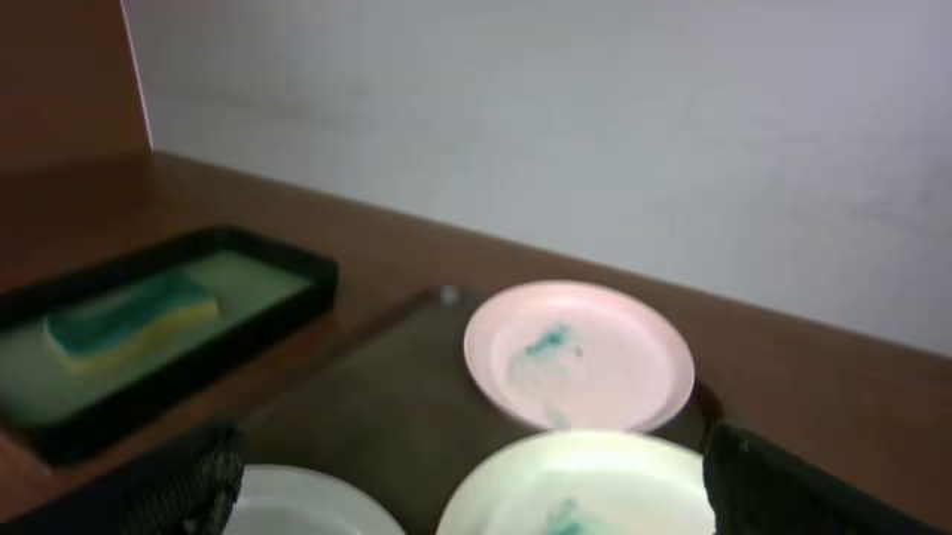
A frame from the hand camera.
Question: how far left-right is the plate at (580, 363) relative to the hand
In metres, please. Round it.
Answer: 0.09 meters to the right.

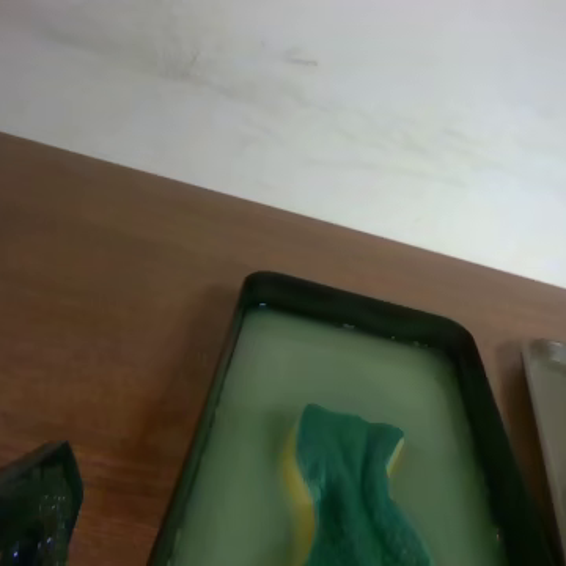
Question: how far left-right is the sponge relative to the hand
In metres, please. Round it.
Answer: 0.01 meters to the right.

